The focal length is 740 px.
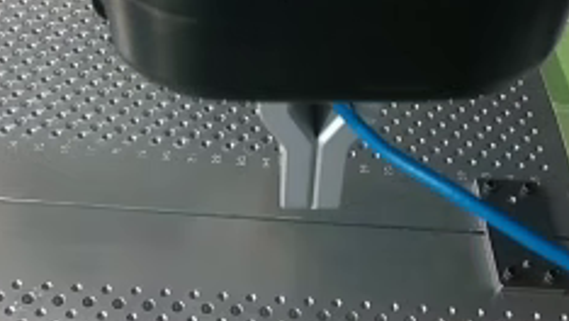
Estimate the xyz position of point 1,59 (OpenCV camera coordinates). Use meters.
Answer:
(-0.245, -0.087, 0.631)

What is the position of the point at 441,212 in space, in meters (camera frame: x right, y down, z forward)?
(0.121, 0.041, 0.577)

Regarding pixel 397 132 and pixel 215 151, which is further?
pixel 397 132

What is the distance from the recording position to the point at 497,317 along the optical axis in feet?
1.710

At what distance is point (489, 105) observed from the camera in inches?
26.04

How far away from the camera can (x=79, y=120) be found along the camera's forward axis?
59.6 cm

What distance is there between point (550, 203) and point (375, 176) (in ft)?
0.456

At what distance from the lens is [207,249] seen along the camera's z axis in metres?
0.531

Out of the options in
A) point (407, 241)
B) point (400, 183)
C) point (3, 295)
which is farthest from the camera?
point (400, 183)

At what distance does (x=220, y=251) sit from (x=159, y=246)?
4.4 centimetres

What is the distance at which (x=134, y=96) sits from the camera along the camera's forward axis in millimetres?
621

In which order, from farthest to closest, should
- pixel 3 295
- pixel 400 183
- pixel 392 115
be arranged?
pixel 392 115, pixel 400 183, pixel 3 295

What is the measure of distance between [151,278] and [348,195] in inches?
6.59

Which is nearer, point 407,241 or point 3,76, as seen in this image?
point 407,241

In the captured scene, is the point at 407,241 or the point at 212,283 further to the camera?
the point at 407,241

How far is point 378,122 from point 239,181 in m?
0.138

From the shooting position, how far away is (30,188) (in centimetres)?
54.7

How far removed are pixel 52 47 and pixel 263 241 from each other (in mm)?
271

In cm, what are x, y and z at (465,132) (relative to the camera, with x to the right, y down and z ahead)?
(15.4, -2.4, 63.7)

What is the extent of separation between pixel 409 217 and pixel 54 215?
26.6cm

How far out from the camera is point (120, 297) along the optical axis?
497mm

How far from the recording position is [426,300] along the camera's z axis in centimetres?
52.4

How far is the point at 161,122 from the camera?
1.986 feet
